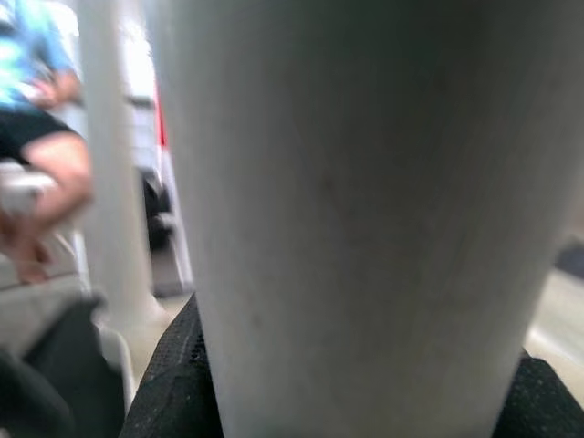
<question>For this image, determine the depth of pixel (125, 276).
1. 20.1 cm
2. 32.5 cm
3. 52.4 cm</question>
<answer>2</answer>
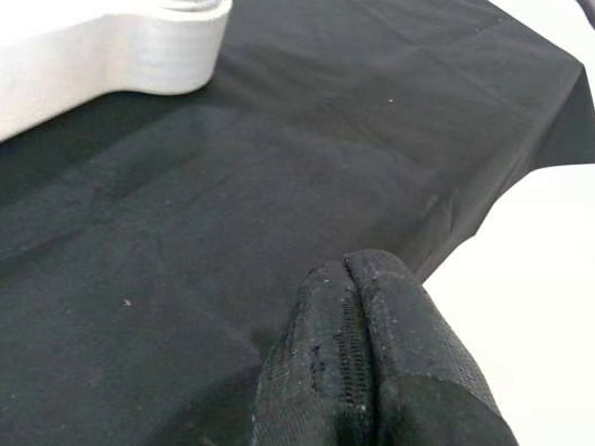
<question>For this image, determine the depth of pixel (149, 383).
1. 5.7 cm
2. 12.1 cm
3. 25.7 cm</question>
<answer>2</answer>
